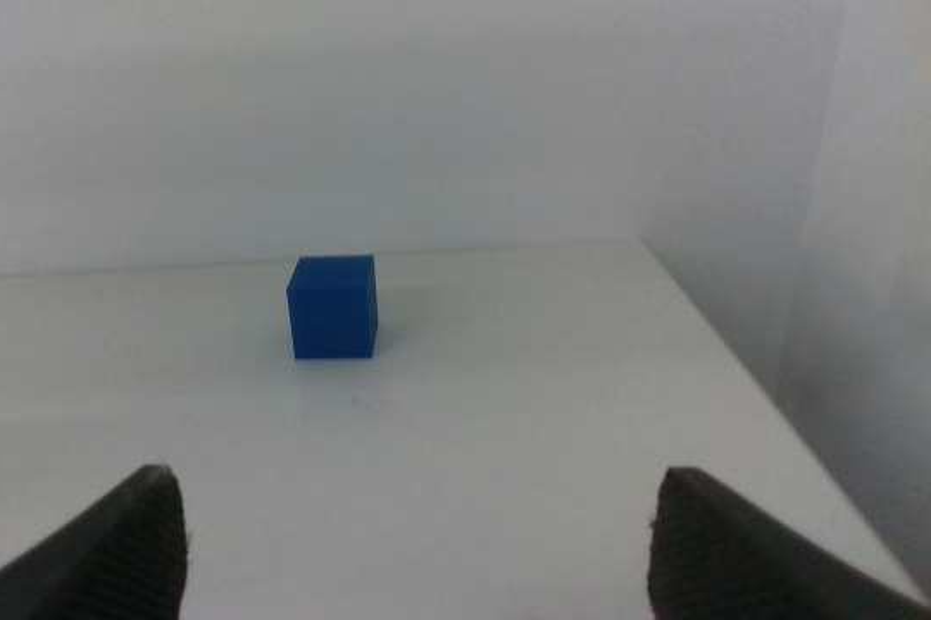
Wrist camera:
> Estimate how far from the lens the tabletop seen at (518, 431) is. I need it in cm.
Depth: 41.4 cm.
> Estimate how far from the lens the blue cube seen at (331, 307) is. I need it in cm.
Depth: 47.6 cm.
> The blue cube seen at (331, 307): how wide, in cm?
Probably around 5.5 cm.
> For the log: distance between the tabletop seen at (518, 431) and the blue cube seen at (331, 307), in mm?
It's about 136 mm.
